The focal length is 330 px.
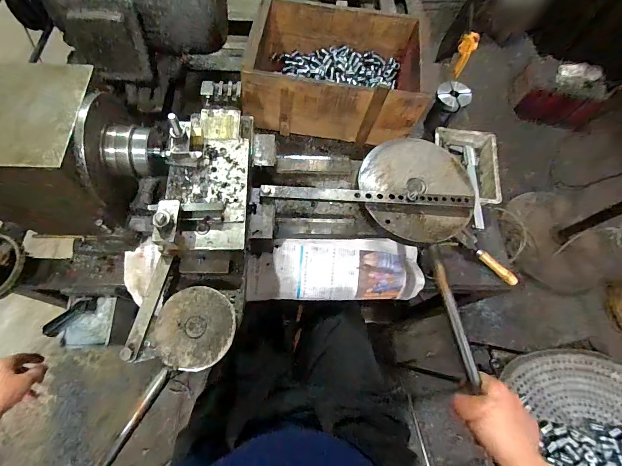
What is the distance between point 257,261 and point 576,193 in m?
1.649

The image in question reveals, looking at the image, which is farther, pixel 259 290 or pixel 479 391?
pixel 259 290

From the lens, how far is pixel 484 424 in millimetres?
425

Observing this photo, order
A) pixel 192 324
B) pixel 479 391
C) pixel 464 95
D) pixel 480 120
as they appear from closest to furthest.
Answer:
pixel 192 324 → pixel 479 391 → pixel 464 95 → pixel 480 120

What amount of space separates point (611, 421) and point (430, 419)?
2.116ft

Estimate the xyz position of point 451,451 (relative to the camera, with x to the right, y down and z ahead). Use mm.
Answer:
(441, 695, 1128)

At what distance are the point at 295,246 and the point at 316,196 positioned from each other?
12.6 centimetres

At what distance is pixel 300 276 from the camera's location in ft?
1.995

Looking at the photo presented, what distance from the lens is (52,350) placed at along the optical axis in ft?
3.639

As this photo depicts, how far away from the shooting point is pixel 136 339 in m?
0.393

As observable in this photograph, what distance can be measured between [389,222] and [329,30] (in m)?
0.504

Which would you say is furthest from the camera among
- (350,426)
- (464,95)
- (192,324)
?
(464,95)

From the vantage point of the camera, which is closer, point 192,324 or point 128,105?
point 192,324

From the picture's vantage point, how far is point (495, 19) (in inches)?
76.76

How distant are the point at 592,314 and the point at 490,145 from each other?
44.93 inches

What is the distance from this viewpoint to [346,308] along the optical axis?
0.640 meters

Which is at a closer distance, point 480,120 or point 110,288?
point 110,288

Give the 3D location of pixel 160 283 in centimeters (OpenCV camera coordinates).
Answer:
(-19.6, 6.6, 41.8)

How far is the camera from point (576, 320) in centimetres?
143.5

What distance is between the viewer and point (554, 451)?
61.8 centimetres

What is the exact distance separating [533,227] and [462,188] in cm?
121.5

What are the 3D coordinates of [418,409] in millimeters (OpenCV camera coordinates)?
(372, 620, 1233)

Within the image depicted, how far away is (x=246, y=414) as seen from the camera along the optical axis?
1.668ft
